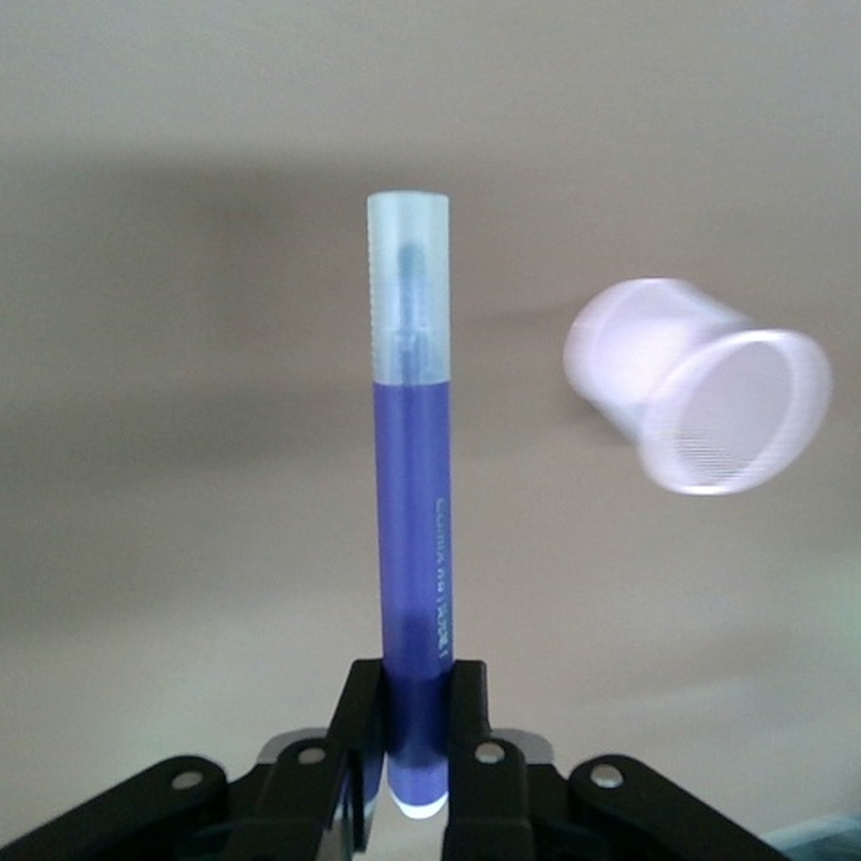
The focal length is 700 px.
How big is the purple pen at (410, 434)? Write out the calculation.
Actual size ~ 13.2 cm
Edges: (407, 192), (416, 816)
Size in the image = sqrt((416 - 407)**2 + (816 - 192)**2) = 624 px
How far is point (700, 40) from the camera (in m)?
0.333
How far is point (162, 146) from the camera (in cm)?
29.1
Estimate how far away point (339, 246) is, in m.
0.335
